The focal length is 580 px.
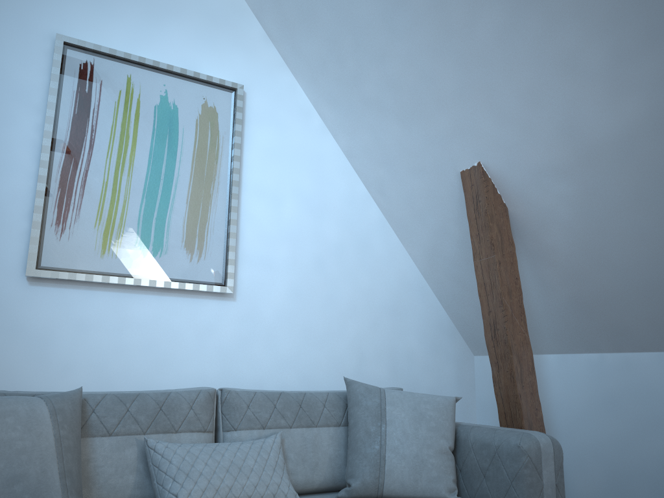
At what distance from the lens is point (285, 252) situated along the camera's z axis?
10.6ft

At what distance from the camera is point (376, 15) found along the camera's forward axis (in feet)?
9.20

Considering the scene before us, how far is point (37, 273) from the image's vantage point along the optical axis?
255 centimetres

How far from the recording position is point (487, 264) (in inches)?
113

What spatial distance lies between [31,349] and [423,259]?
2224 millimetres

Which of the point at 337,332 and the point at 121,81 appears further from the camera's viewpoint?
the point at 337,332

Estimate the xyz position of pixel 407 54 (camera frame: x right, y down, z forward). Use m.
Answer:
(0.37, -0.95, 2.81)

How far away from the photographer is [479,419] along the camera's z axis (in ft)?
12.2

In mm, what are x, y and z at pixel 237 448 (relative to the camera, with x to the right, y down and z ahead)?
(-346, 727, 2097)

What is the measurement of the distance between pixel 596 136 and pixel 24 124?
2541 millimetres

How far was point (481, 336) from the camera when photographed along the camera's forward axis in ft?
12.0

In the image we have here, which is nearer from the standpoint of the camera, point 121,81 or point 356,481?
point 356,481

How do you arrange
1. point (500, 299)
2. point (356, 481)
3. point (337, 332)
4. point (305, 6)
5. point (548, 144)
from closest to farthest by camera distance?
point (356, 481)
point (548, 144)
point (500, 299)
point (305, 6)
point (337, 332)

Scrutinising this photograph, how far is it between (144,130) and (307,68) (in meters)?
1.03

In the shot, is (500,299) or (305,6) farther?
(305,6)

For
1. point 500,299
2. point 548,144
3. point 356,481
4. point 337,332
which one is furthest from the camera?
point 337,332

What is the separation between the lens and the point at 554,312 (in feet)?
10.2

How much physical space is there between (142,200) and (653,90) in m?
2.28

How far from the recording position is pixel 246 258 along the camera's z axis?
3.12 meters

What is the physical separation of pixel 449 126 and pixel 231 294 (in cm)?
142

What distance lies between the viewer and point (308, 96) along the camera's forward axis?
349 cm

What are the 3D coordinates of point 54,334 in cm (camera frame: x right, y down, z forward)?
(-124, 38, 258)

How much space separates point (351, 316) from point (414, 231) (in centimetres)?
66
